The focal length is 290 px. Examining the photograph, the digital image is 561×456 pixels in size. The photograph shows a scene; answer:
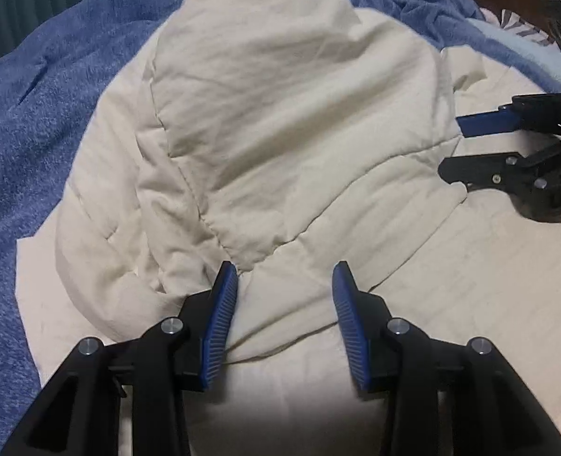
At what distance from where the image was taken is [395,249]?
0.403 feet

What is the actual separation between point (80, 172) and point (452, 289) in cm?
18.8

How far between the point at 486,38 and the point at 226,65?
548 mm

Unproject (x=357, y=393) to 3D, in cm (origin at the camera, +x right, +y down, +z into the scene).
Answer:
(2.6, 5.7, 8.5)

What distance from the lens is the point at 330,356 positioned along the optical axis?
97 millimetres

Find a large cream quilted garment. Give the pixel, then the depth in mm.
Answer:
(289,120), 125 mm

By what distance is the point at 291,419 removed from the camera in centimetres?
8.3

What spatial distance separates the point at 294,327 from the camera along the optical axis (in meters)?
0.104

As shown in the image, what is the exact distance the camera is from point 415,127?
14.3 cm

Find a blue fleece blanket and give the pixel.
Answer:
[7, 176]

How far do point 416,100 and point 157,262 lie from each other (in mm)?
167

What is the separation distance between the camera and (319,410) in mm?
84

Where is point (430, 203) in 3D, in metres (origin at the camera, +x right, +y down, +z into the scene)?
(0.075, -0.011, 0.132)

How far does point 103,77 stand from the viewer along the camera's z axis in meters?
0.253

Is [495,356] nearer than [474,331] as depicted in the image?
Yes

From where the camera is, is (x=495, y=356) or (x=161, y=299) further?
(x=161, y=299)

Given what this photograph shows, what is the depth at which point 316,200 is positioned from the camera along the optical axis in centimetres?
12.8

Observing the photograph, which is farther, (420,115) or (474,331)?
(420,115)

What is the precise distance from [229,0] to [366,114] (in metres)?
0.103
